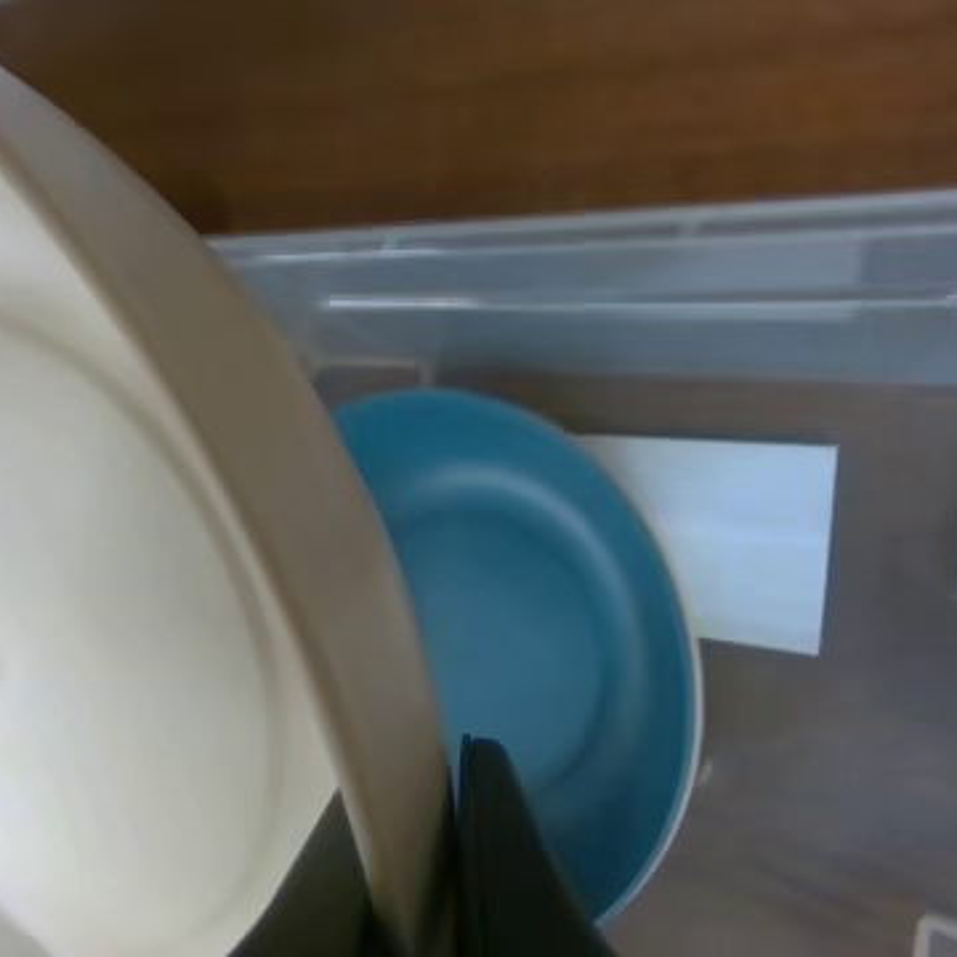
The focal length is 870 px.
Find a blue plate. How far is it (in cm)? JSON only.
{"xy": [540, 588], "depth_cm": 33.7}
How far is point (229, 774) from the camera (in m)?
0.130
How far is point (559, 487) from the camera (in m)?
0.312
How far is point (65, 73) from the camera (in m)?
0.560
